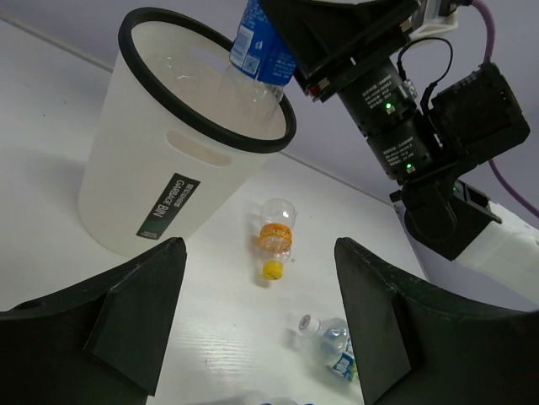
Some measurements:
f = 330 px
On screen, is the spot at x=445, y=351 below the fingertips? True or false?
True.
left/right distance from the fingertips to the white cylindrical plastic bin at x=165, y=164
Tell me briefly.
About 93 mm left, I think.
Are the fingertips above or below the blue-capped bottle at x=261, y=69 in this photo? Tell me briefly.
In the photo, the fingertips are below the blue-capped bottle at x=261, y=69.
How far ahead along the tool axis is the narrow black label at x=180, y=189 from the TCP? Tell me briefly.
Approx. 141 mm.
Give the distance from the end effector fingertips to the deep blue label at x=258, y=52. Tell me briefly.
Estimated at 216 mm.
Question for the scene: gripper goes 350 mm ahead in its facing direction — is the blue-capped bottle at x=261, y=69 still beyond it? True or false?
False
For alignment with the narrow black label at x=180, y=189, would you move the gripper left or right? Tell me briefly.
My answer: left.
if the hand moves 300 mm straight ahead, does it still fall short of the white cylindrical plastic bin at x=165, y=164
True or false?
False
